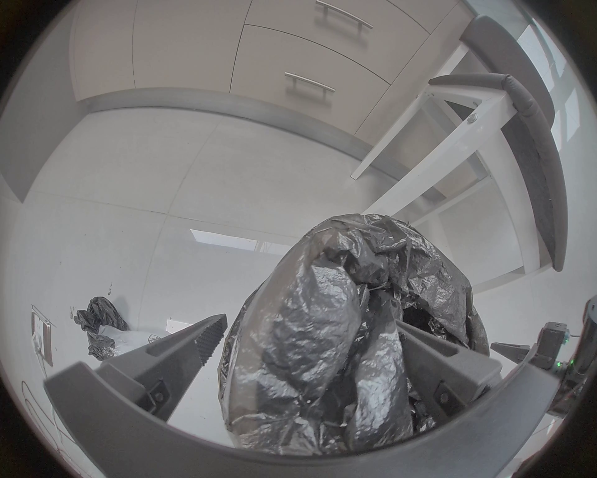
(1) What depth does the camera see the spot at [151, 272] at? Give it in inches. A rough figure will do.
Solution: Around 9 in
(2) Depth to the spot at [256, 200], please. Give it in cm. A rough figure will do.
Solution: Around 38 cm
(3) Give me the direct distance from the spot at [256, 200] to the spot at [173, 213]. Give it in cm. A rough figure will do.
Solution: Around 20 cm
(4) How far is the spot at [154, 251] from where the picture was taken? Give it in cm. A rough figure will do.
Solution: Around 25 cm
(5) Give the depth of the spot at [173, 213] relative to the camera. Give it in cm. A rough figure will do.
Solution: Around 29 cm
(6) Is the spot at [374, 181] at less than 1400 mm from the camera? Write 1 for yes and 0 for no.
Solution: 1
